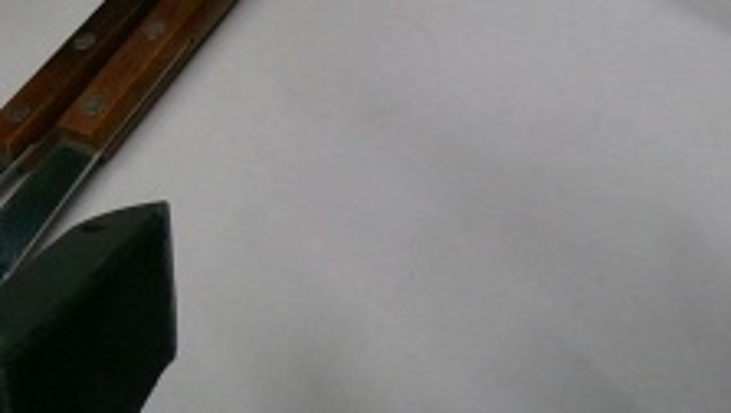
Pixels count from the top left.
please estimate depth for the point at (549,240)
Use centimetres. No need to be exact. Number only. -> 14
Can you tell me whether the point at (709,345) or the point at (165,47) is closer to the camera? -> point at (709,345)
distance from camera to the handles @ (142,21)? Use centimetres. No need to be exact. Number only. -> 19
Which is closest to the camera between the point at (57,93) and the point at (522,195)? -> point at (522,195)
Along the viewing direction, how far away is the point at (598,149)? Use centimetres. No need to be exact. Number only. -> 15
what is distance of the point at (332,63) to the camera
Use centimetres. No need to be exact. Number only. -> 18
